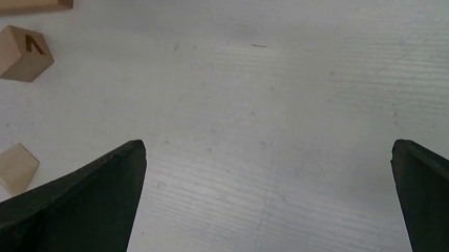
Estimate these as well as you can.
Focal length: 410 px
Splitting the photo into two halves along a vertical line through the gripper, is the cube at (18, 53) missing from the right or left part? right
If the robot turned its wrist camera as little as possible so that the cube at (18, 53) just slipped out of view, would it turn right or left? right
